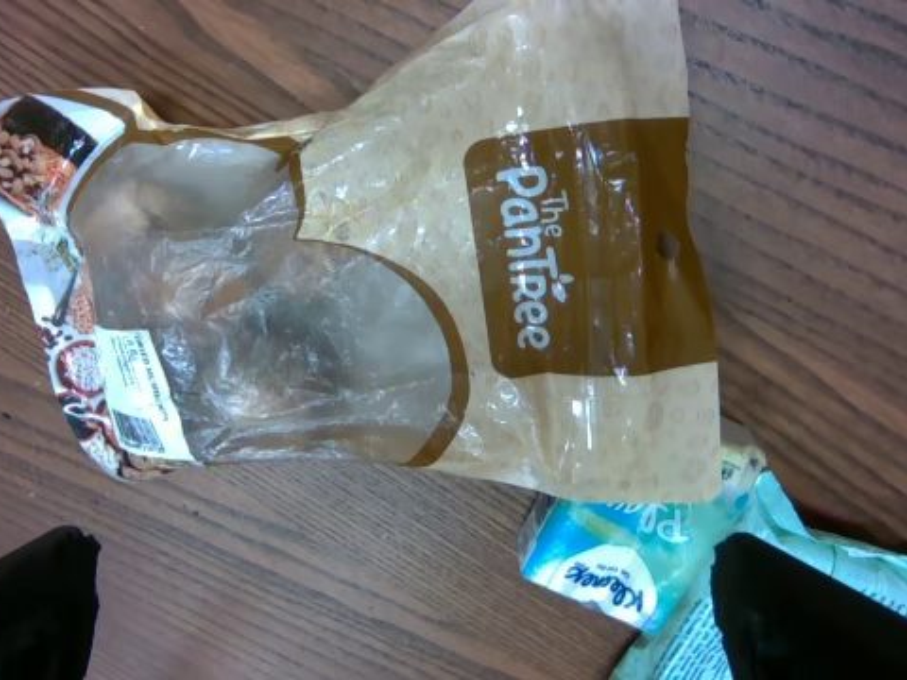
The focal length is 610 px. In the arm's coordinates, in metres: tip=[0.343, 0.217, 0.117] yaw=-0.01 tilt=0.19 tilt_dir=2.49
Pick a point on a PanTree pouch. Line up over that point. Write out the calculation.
PanTree pouch: at (380, 282)
Where the gripper would land: (469, 357)
Gap right in the picture: about -0.026 m
Gap up in the picture: about 0.022 m
Picture right, in the arm's axes = (cos(yaw), sin(yaw)) = (cos(-0.01), sin(-0.01)) = (1.000, -0.010)
Picture up, in the arm's axes = (-sin(yaw), cos(yaw)) = (0.010, 1.000)
Move = gap right * picture right + gap up * picture up = -0.026 * (1.000, -0.010) + 0.022 * (0.010, 1.000) = (-0.026, 0.022) m
Target = tip + move = (0.343, 0.217) + (-0.026, 0.022) = (0.317, 0.239) m
Distance to move = sqrt((-0.026)^2 + 0.022^2) = 0.034 m
Already lined up (within 0.02 m)? 0.034 >= 0.02, so no
